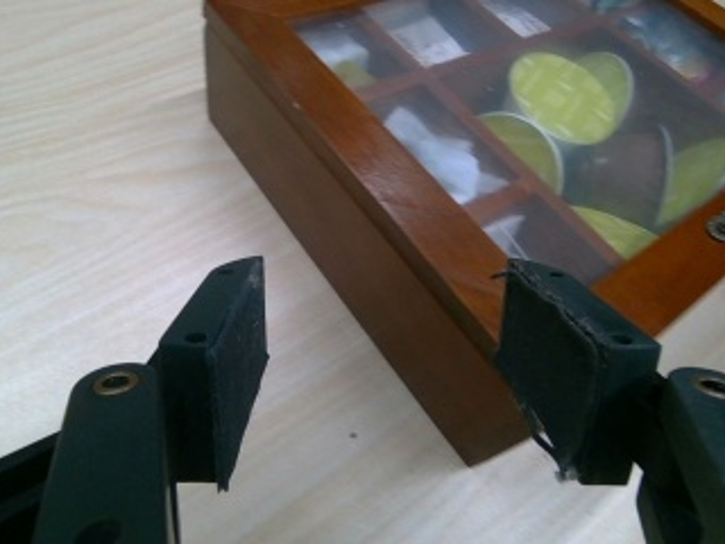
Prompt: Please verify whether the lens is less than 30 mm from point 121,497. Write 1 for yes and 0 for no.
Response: 0

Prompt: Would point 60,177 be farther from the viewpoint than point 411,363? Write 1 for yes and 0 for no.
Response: 1

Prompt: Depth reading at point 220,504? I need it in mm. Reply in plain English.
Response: Approximately 148 mm.

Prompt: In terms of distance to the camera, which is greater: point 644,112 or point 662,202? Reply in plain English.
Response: Farther: point 644,112

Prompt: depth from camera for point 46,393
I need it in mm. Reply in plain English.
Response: 154 mm, roughly.

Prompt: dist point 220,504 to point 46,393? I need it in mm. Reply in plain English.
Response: That's roughly 67 mm.

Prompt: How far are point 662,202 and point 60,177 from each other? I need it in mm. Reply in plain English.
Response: ~244 mm

